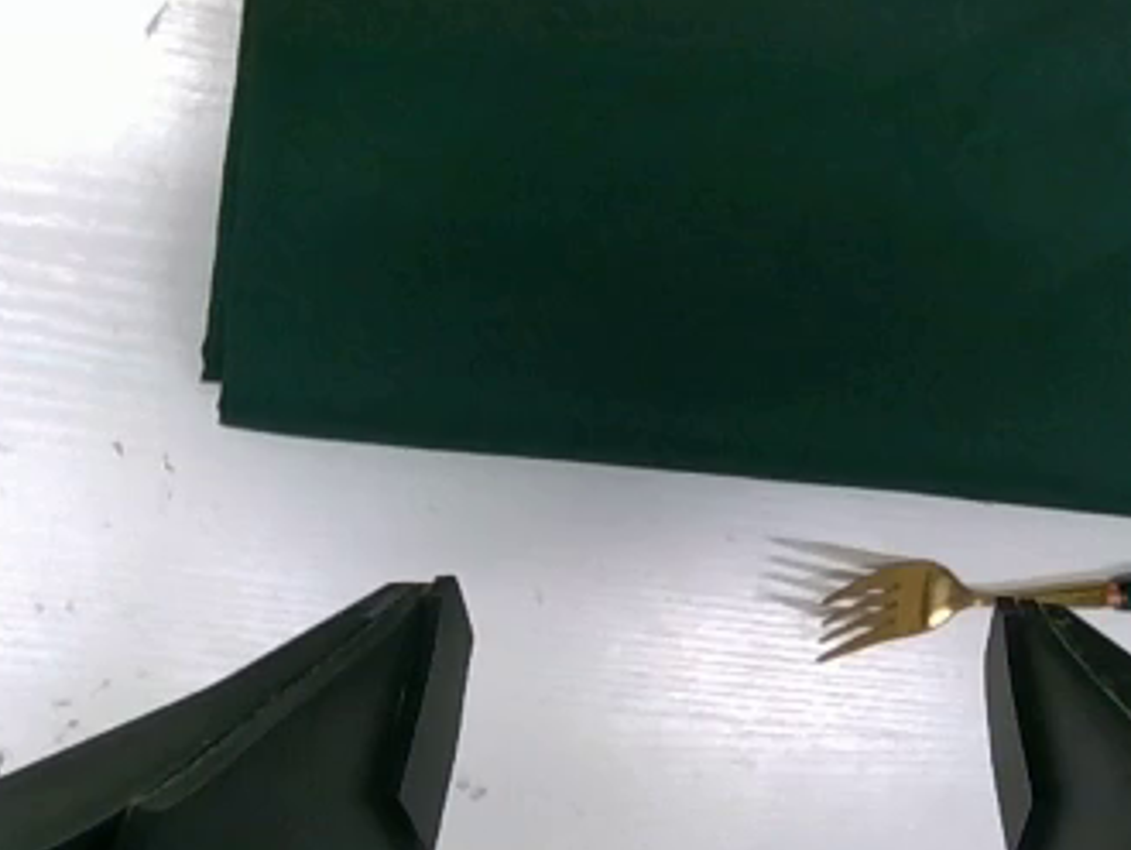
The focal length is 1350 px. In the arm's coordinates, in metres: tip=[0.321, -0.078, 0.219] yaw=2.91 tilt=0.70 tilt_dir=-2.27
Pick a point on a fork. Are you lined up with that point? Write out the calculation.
Fork: pixel (875, 598)
Going straight down, the gripper lands at: (467, 334)
Offset right in the picture: about 0.117 m
Offset up in the picture: about -0.088 m
Picture right, in the arm's axes = (cos(yaw), sin(yaw)) = (cos(2.91), sin(2.91)) = (-0.973, 0.230)
Picture up, in the arm's axes = (-sin(yaw), cos(yaw)) = (-0.230, -0.973)
Move = offset right * picture right + offset up * picture up = 0.117 * (-0.973, 0.230) + (-0.088) * (-0.230, -0.973) = (-0.094, 0.113) m
Goal = tip + move = (0.321, -0.078) + (-0.094, 0.113) = (0.227, 0.035) m
Distance to move = sqrt((-0.094)^2 + 0.113^2) = 0.147 m
Lined up (within 0.02 m)? 0.147 >= 0.02, so no
